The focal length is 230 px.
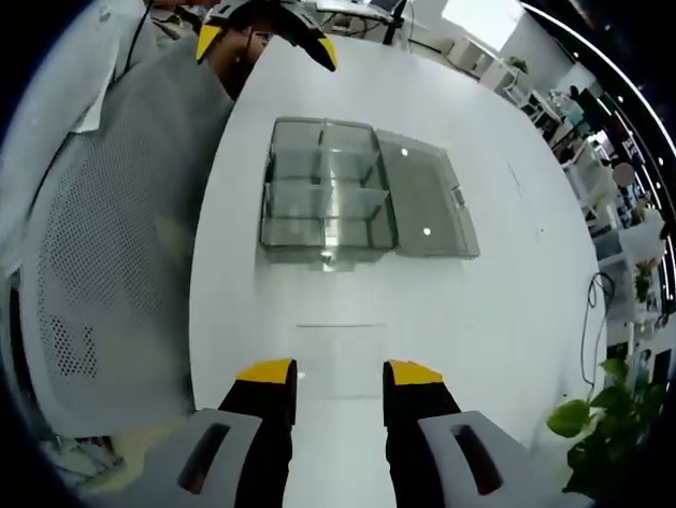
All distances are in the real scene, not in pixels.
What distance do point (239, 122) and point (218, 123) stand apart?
0.116ft

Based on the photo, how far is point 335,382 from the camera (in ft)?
0.605

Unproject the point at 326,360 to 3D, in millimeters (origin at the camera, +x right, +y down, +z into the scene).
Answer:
(-11, 96, 191)

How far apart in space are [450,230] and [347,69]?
0.423 meters

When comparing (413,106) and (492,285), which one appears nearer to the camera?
(492,285)

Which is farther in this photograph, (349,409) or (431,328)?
(431,328)

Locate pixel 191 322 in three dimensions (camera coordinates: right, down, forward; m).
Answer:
(-0.138, 0.063, 0.175)

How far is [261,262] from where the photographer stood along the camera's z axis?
21.1cm

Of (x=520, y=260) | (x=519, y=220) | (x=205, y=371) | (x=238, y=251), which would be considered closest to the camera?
(x=205, y=371)

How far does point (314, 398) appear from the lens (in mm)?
175

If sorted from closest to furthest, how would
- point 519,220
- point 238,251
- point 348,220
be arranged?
point 238,251 < point 348,220 < point 519,220

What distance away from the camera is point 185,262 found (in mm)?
204

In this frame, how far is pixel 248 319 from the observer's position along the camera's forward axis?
19.0 centimetres

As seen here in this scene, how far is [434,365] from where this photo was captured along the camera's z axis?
0.206m

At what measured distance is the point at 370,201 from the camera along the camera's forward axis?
21.5cm

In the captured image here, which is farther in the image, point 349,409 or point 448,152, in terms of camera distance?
point 448,152

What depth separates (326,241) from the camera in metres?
0.228

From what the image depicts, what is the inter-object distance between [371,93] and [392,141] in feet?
0.625

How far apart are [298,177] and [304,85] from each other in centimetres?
23.2

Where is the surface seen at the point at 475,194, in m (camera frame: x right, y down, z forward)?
(0.221, -0.098, 0.310)

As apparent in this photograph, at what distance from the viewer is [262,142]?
262 millimetres

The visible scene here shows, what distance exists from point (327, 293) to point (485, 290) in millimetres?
208

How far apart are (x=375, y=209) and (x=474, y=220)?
173 mm
